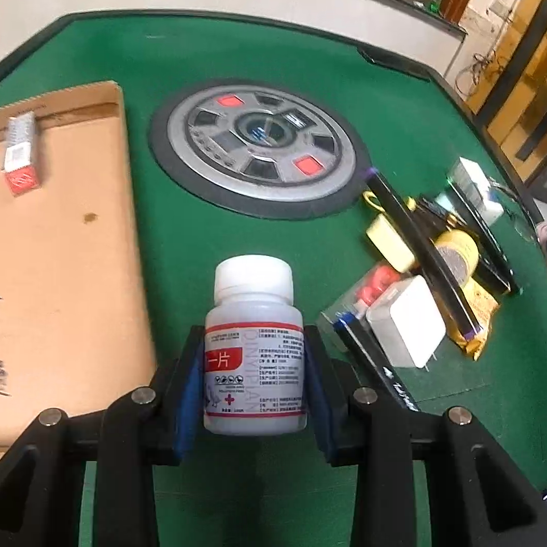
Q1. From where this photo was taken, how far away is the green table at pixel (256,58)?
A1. ~0.392 metres

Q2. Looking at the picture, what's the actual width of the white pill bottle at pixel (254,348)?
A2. ~0.031 metres

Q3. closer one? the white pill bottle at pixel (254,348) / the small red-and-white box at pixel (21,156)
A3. the white pill bottle

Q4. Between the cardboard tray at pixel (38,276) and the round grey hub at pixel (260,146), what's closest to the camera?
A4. the cardboard tray

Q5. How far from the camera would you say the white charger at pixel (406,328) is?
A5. ~0.168 metres

